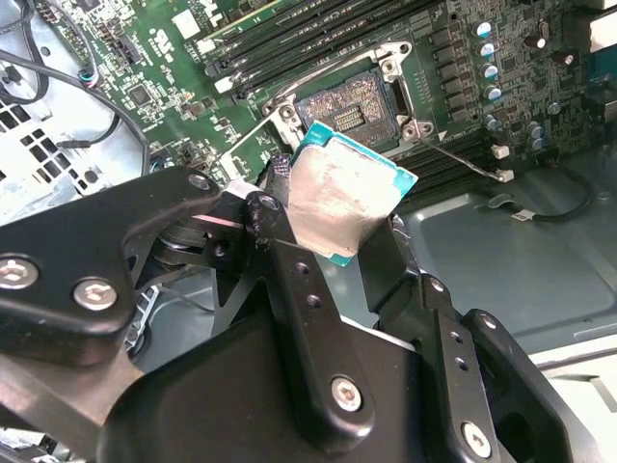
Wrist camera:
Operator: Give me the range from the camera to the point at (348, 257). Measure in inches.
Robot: 6.0 inches
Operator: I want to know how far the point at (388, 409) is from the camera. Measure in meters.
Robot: 0.072 meters
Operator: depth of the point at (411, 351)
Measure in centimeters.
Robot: 9.1 centimeters
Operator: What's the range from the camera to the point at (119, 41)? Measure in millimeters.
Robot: 231 millimeters
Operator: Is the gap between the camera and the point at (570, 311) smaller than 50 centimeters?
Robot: yes
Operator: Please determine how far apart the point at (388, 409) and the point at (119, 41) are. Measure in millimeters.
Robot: 254 millimeters
